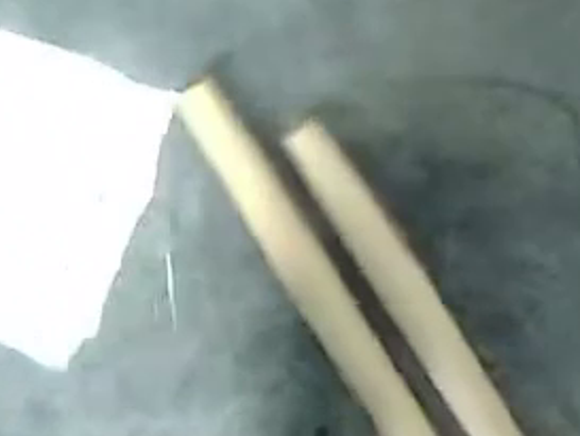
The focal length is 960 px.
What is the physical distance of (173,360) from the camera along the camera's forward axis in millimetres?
113

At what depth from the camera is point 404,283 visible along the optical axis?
10.3 centimetres

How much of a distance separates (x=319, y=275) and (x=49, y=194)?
3.0 centimetres

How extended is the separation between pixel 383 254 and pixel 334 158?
0.012m

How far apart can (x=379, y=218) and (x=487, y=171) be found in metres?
0.013

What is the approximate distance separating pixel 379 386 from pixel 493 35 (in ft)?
0.133

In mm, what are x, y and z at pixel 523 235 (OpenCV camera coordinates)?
(26, 2, 104)

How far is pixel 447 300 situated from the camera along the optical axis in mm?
108

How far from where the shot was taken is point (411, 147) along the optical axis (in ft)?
0.334

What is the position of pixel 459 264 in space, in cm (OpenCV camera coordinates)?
(1.9, 0.5, 10.6)

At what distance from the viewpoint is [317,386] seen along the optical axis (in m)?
0.113

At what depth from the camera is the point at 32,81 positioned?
0.337 feet

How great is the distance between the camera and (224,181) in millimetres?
105

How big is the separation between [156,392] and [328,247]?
28 mm

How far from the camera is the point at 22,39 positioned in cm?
10.1

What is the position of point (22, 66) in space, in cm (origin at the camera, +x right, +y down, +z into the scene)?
(-2.7, -1.5, 10.2)

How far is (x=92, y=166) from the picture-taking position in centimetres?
10.5

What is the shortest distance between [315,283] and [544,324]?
0.089 ft
